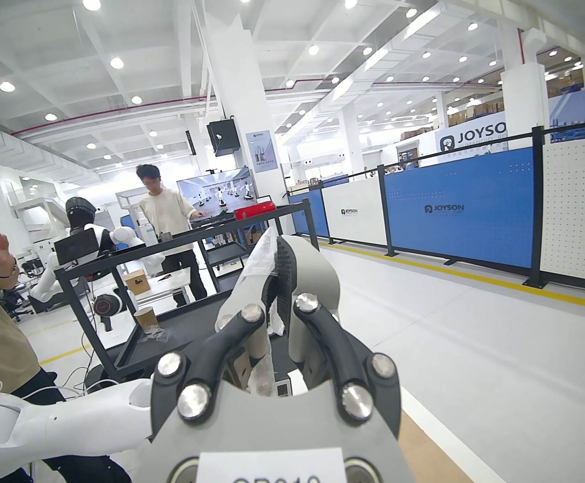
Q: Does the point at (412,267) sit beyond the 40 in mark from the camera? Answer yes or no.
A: Yes
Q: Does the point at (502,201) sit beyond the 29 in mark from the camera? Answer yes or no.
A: Yes
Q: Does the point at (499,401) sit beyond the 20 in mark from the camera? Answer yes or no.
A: Yes
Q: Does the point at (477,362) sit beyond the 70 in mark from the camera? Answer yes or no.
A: No
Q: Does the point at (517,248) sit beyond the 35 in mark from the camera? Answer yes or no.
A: Yes
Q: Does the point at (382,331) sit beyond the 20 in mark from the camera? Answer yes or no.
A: Yes
